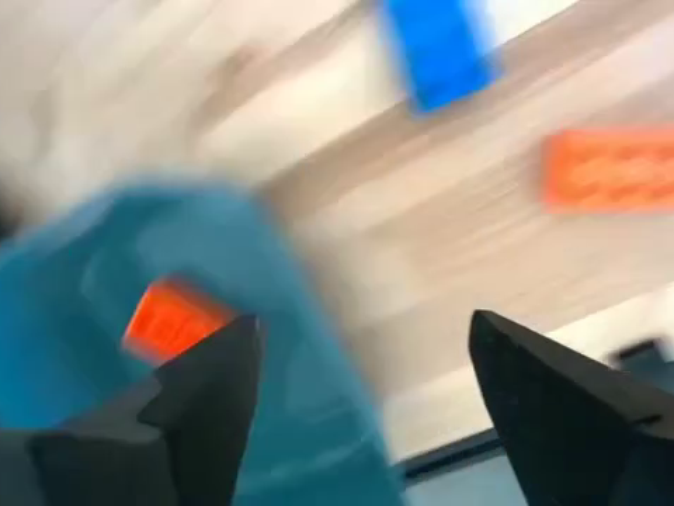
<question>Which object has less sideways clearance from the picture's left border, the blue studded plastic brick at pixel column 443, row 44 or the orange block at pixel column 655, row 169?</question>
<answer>the blue studded plastic brick</answer>
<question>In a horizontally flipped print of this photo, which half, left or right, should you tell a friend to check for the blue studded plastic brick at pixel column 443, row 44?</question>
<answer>left</answer>
